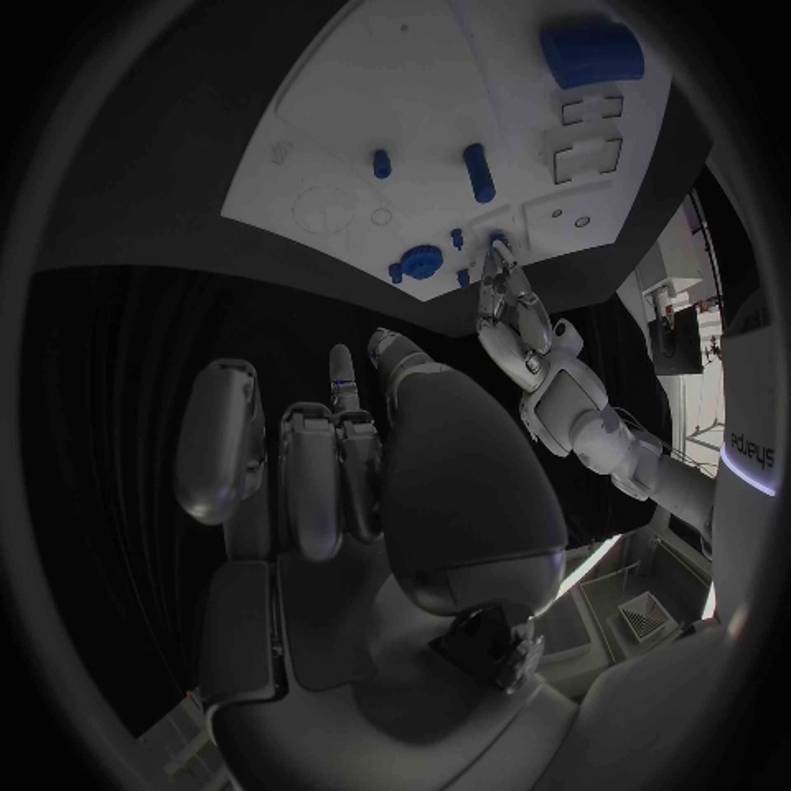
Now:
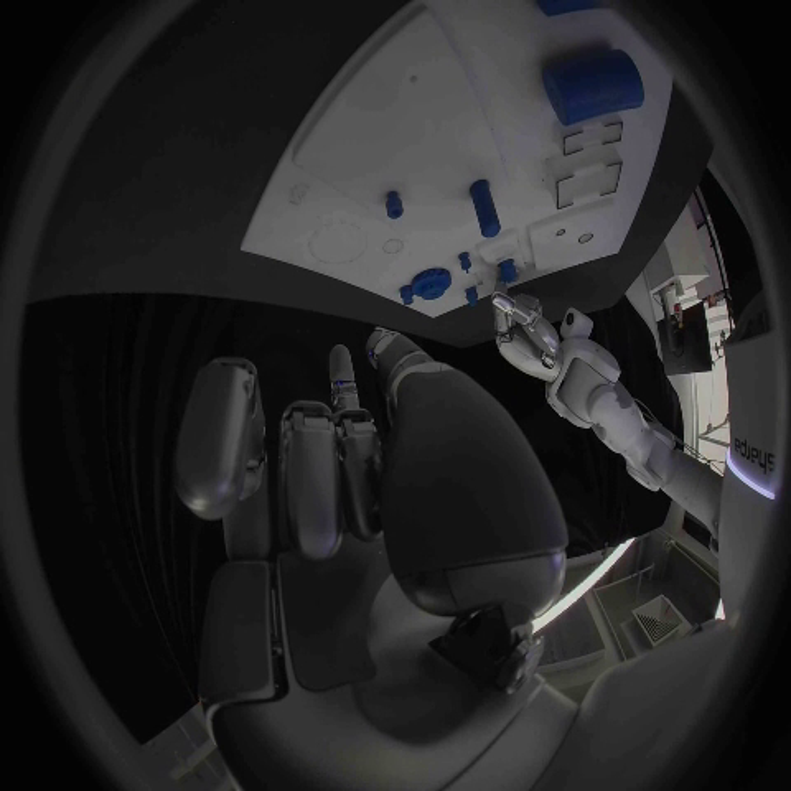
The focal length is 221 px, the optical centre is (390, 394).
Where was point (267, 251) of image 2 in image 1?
[249, 217]
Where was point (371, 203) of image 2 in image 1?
[358, 164]
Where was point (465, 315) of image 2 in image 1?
[457, 300]
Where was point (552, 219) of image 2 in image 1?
[549, 198]
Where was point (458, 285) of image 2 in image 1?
[450, 266]
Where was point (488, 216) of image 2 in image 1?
[482, 180]
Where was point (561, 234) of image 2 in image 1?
[557, 216]
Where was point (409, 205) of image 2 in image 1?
[398, 166]
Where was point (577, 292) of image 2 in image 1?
[569, 284]
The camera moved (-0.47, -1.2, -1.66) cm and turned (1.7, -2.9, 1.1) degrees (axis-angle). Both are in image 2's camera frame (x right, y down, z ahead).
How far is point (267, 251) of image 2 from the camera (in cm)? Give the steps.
In image 1: (249, 217)
Lens distortion: too large to triangulate
Depth by eye ≈ 19.0 cm
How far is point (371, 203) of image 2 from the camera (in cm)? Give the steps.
In image 1: (358, 164)
Lens distortion: too large to triangulate
Depth by eye ≈ 15.3 cm
